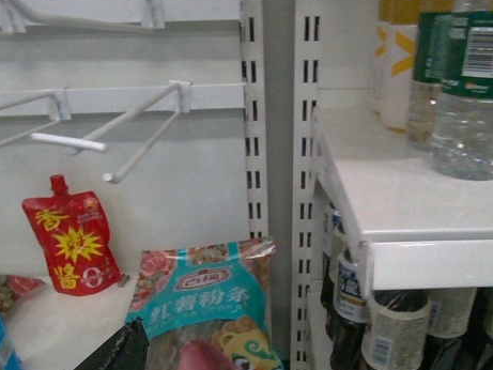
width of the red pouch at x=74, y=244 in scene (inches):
4
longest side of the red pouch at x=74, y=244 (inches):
7
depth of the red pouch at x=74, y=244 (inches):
23
